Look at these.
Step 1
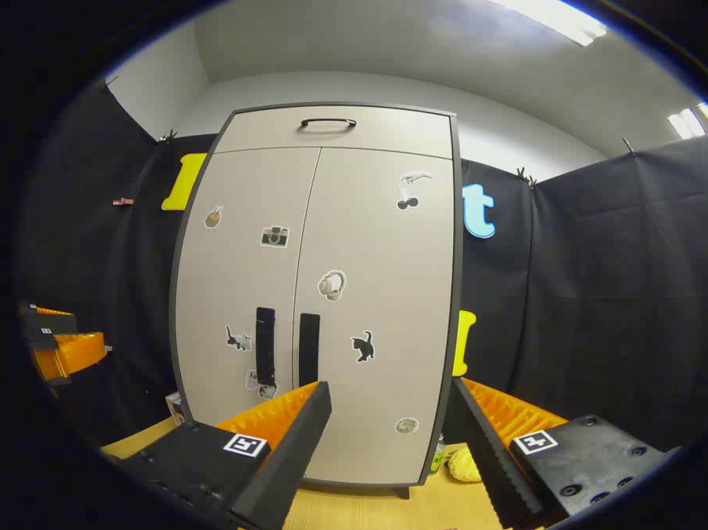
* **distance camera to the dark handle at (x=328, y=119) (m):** 0.43
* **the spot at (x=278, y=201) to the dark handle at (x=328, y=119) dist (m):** 0.22
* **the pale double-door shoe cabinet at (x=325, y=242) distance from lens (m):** 0.40
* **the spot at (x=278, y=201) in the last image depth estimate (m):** 0.41
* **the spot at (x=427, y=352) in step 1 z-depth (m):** 0.36
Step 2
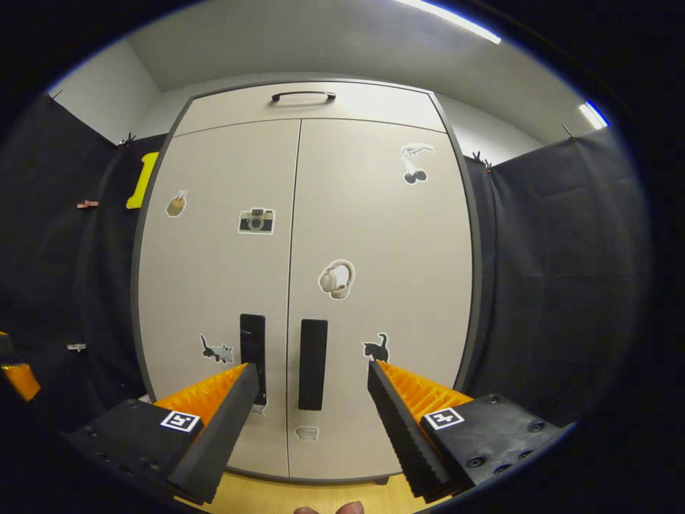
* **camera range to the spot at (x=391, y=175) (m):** 0.30
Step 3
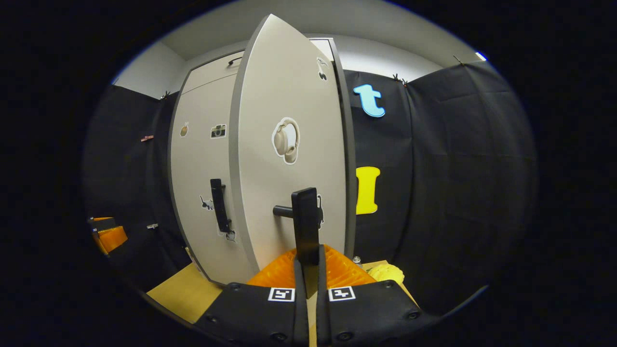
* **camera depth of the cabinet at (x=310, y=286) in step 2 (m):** 0.27
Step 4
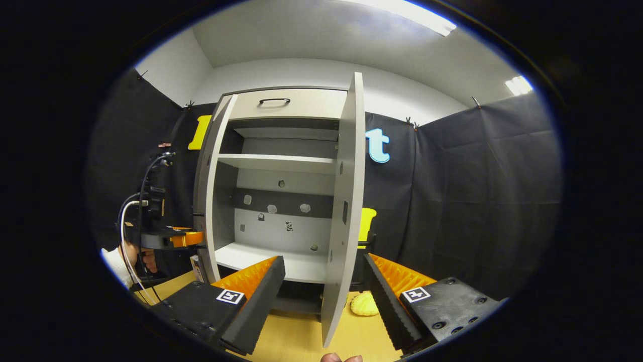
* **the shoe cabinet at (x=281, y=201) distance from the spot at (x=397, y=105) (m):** 1.20
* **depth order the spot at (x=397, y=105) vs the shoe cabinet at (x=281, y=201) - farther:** spot at (x=397, y=105)
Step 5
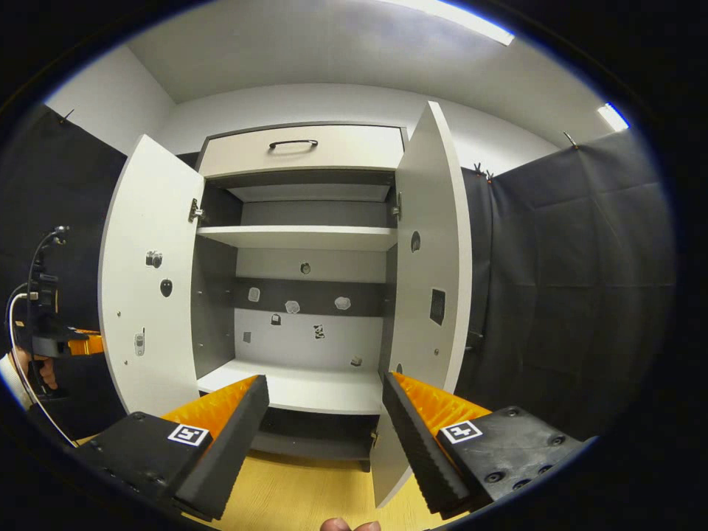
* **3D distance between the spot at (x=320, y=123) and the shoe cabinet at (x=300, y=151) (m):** 0.11
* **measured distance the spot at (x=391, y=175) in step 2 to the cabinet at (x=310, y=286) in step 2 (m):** 0.20
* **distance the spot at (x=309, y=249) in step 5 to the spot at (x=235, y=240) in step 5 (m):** 0.21
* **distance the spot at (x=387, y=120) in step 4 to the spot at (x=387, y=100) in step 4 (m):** 0.31
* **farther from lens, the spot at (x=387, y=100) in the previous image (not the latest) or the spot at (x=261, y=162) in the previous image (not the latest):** spot at (x=387, y=100) in the previous image (not the latest)
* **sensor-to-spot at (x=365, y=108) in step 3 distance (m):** 0.60
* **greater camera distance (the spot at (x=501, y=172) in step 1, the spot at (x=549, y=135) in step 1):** spot at (x=549, y=135) in step 1
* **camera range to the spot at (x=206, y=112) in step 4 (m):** 0.71
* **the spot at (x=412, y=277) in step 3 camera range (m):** 0.55
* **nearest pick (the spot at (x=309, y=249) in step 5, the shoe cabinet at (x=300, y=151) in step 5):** shoe cabinet at (x=300, y=151) in step 5
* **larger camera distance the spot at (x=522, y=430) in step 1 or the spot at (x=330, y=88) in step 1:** spot at (x=330, y=88) in step 1
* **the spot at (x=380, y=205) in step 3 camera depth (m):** 0.64
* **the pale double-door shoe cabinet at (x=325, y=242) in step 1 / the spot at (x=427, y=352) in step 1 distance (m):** 0.26
